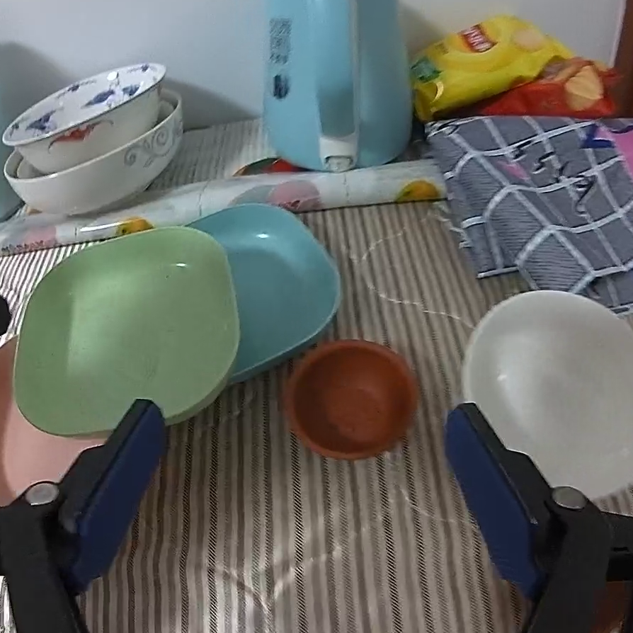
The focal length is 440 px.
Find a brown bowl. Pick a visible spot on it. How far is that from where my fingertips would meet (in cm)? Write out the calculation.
Where the fingertips would meet: at (307, 412), depth ~ 12.9 cm
Brown bowl: at (351, 399), depth ~ 25.0 cm
Forward = object depth - fingertip depth = 25.0 - 12.9 = 12.1 cm
Right of the fingertips ~ 2.7 cm
Down from the fingertips ~ 2.6 cm
Distance = sqrt(forward**2 + right**2 + down**2) = sqrt(12.1**2 + 2.7**2 + 2.6**2) = 12.7 cm
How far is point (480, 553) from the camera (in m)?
0.192
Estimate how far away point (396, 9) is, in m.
0.317
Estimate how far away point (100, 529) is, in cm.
7.1
